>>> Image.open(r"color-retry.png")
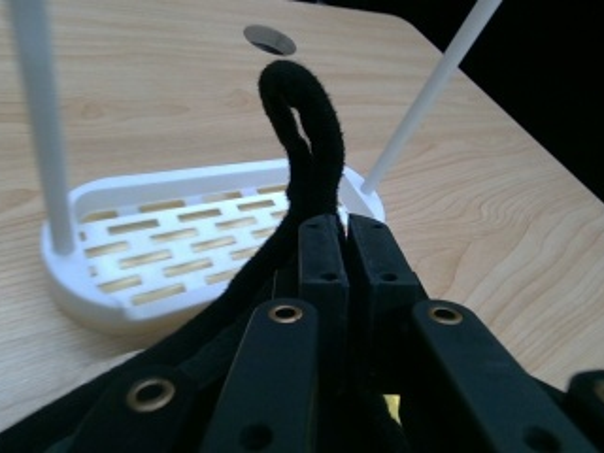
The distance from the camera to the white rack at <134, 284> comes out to 17 centimetres.
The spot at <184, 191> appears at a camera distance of 20 centimetres.
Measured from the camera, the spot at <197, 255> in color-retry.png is 19 centimetres away.
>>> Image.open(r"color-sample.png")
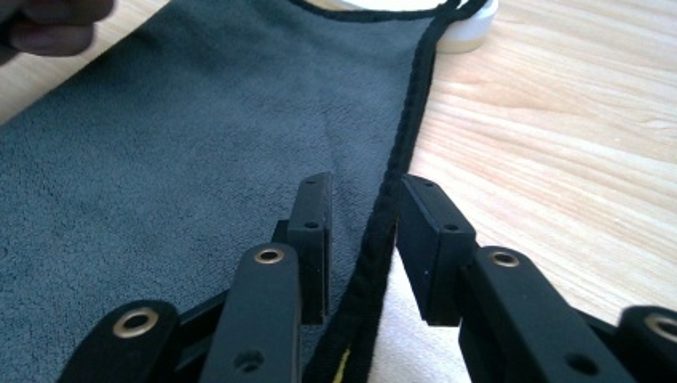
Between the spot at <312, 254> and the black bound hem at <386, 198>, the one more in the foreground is the spot at <312, 254>.
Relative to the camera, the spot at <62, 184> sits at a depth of 16 centimetres.
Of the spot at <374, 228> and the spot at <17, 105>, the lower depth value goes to the spot at <374, 228>.
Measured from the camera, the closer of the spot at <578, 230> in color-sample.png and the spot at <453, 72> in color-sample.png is the spot at <578, 230> in color-sample.png.
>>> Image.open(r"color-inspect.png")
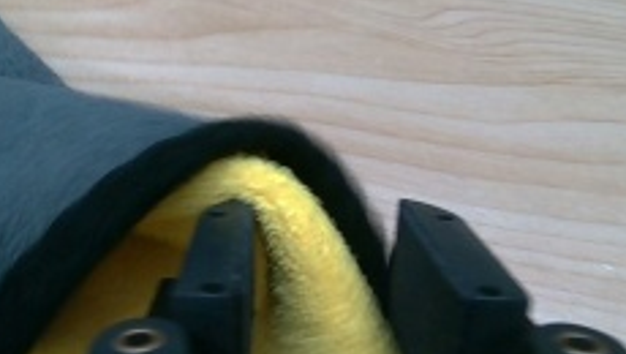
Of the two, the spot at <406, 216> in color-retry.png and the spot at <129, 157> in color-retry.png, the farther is the spot at <406, 216> in color-retry.png.
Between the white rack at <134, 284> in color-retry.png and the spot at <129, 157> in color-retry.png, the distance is 9 centimetres.
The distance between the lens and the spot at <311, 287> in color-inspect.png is 9 centimetres.
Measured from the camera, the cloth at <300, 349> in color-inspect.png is 9 centimetres away.
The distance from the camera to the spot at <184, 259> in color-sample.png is 13 centimetres.
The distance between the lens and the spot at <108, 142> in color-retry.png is 23 centimetres.
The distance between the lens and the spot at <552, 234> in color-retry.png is 33 centimetres.
